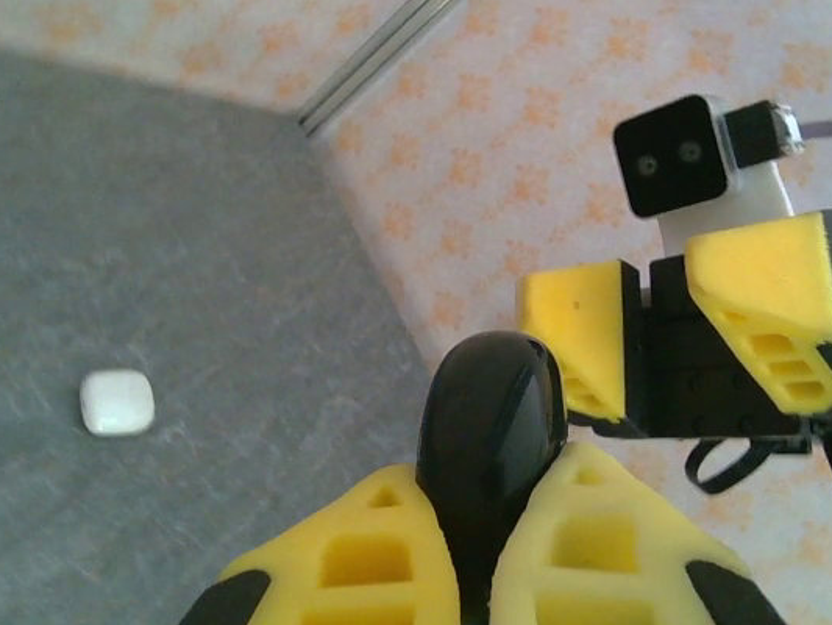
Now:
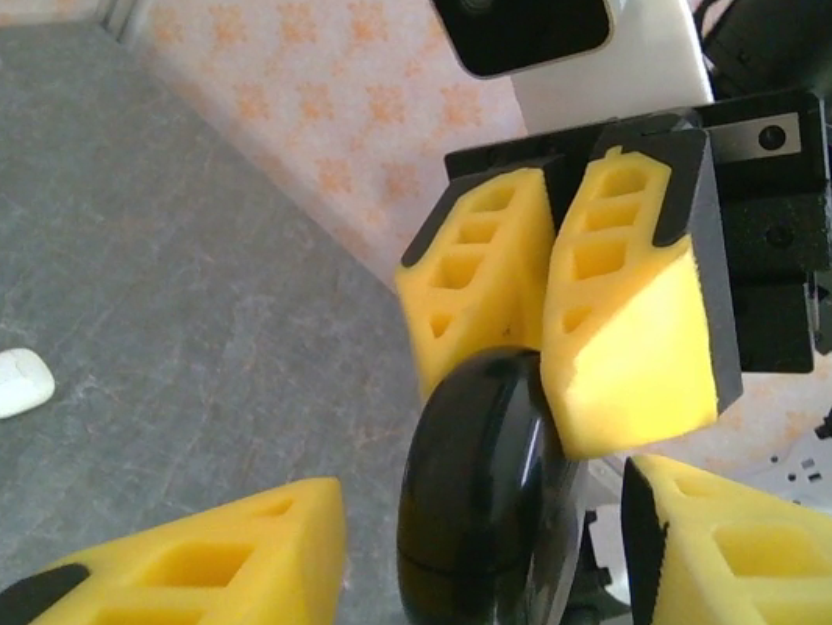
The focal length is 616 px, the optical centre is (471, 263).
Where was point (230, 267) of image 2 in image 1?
[332, 363]
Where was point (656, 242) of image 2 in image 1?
moved
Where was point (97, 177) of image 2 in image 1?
[252, 243]
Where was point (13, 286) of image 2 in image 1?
[152, 314]
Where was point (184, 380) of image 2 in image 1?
[259, 458]
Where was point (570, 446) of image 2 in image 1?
moved
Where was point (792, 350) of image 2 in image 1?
moved
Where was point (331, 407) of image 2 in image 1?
hidden
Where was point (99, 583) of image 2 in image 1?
on the gripper
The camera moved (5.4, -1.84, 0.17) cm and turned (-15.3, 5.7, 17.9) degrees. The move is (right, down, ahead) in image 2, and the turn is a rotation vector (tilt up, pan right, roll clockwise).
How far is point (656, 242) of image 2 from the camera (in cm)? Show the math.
In image 1: it moved, so can't triangulate
Depth ≈ 10.3 cm
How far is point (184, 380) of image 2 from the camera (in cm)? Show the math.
In image 1: (259, 458)
Lens distortion: small
Without the rotation = (259, 458) rotated by (15.3, -5.7, -17.9) degrees = (248, 356)
Shift in x = 248 - 184 = 64 px
Pixels from centre = 248 - 471 = -223 px
Depth = (focal length * move right - pixels from centre * move ahead) / shift = (616 * 5.4 - (-223) * 0.17) / 64 = (3326.4 - (-37.91)) / 64 = 3364.31 / 64 = 52.6 cm
